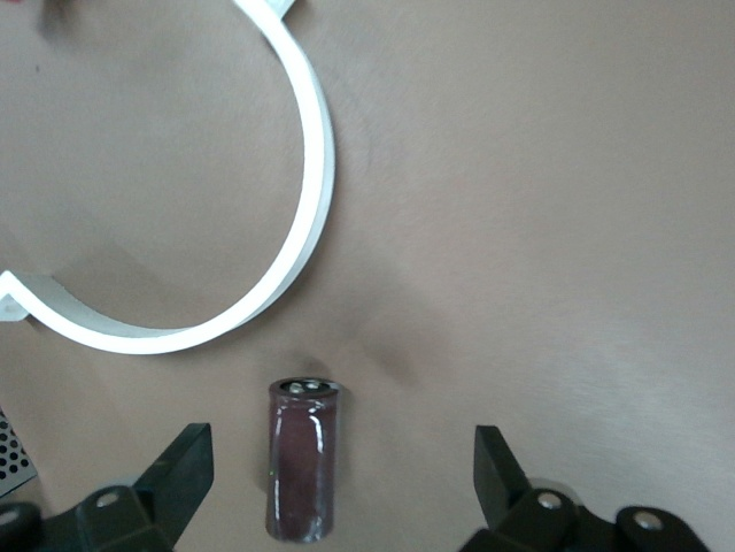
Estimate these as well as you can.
If I pad the canvas so the white curved bracket ends up centred, which side needs no padding, right or left?
right
To find the white curved bracket in the image after spotting the electrolytic capacitor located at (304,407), should I look right or left?
left
Reading the photo row by row from the bottom, which of the electrolytic capacitor or the white curved bracket would you reach first?
the electrolytic capacitor
